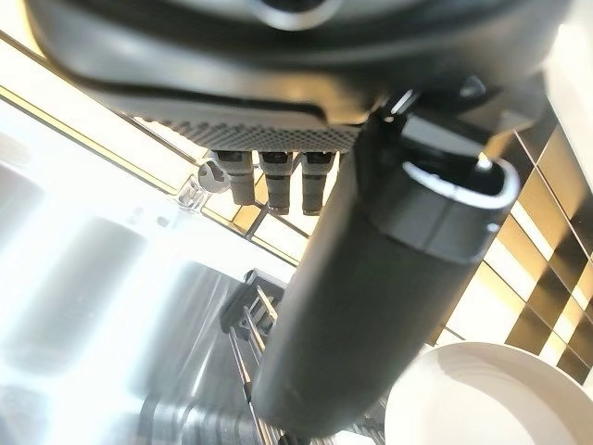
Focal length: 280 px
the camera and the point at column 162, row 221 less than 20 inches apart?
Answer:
Yes
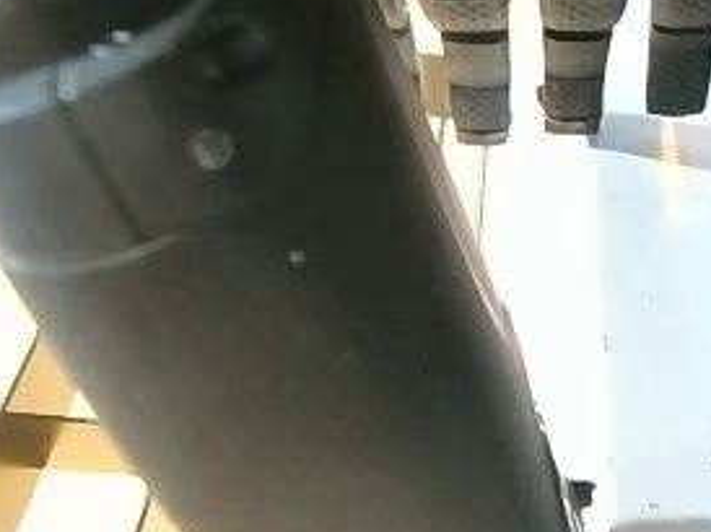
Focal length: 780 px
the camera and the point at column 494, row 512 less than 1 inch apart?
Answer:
No
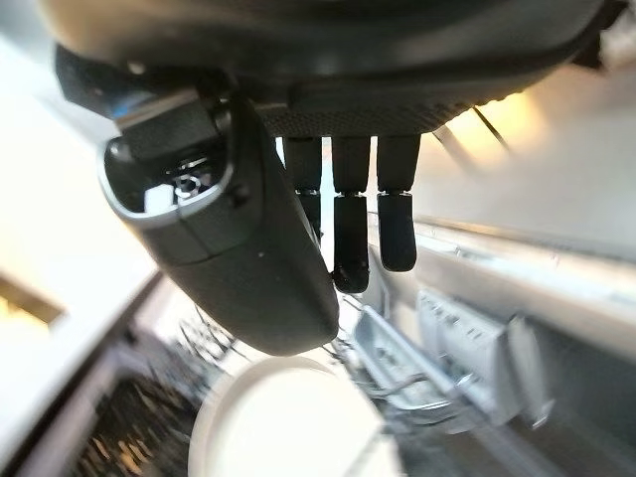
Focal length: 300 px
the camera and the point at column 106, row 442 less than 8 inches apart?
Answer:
No
